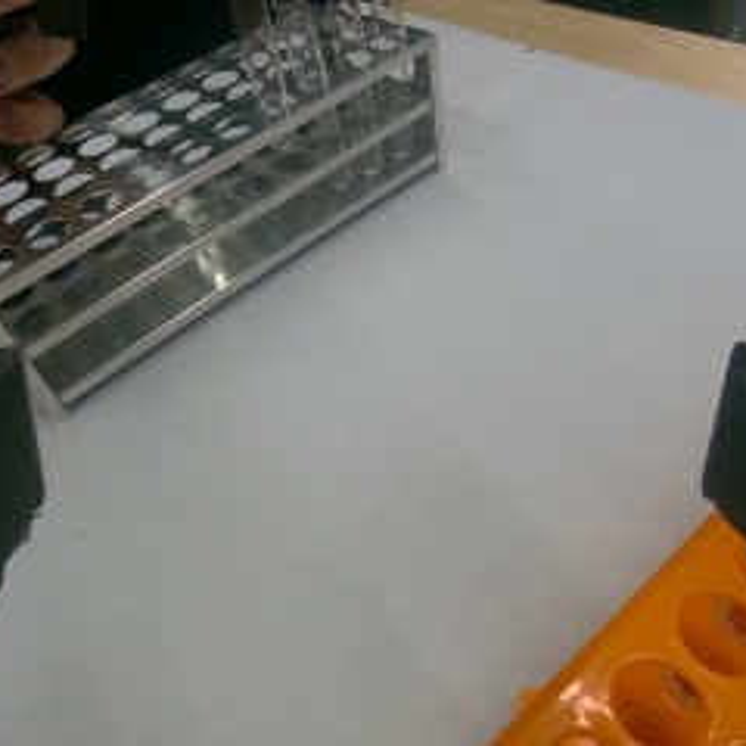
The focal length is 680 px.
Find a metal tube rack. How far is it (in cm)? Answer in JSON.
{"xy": [141, 212], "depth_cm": 27.4}
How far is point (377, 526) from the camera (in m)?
0.235
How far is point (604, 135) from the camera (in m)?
0.365
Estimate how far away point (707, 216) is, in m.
0.307
